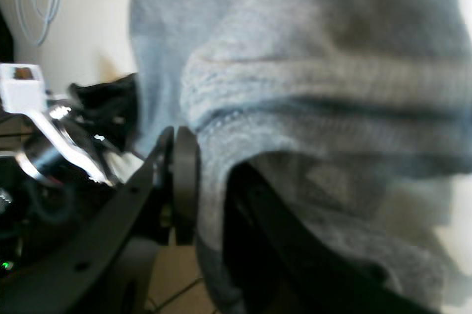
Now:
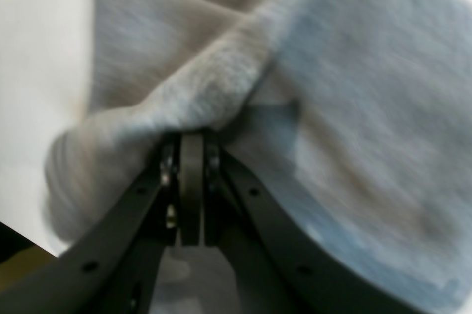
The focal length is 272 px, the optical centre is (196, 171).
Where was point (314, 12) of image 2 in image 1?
out of view
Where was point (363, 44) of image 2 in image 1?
out of view
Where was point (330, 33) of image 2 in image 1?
out of view
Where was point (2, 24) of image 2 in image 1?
[106, 12]
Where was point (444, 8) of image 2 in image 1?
out of view
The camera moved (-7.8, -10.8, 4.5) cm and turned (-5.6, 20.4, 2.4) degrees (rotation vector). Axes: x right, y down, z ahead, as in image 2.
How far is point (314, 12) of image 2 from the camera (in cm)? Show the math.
Match in image 1: out of view, so can't triangulate
Estimated depth ≈ 11.5 cm
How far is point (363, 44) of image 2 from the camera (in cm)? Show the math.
Match in image 1: out of view, so can't triangulate
Estimated depth ≈ 11.4 cm
